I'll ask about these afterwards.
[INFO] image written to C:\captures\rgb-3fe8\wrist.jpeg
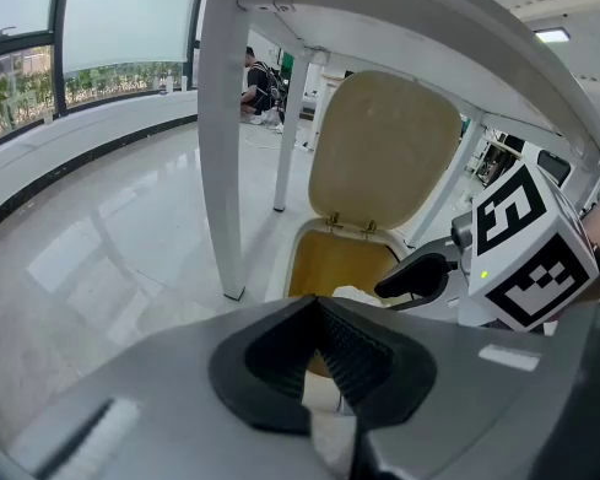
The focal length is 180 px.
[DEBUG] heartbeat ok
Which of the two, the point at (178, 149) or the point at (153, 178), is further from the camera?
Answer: The point at (178, 149).
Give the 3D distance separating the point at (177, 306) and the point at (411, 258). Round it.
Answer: 66 centimetres.
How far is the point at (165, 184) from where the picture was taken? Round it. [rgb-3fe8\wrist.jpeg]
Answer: 97 centimetres.
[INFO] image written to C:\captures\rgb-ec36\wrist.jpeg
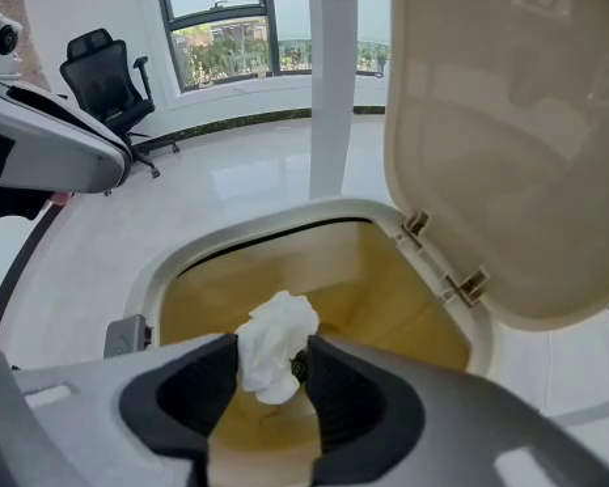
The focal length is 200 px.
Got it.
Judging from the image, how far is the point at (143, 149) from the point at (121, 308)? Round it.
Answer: 149 centimetres.
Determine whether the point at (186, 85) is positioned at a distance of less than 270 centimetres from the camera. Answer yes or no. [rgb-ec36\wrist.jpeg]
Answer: Yes.
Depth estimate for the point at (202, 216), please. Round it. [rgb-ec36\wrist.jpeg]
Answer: 85 centimetres.
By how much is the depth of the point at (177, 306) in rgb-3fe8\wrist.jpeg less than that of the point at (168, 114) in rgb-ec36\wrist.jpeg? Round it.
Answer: 78 centimetres.
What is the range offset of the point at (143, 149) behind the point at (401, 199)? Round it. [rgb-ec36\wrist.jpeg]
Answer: 108 centimetres.
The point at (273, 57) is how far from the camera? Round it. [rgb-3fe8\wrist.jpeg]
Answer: 227 centimetres.
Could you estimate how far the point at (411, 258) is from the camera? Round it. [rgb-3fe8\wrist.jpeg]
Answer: 20 centimetres.
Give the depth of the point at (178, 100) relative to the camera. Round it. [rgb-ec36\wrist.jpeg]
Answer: 128 centimetres.
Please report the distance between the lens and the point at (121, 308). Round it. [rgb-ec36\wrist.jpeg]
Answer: 52 centimetres.
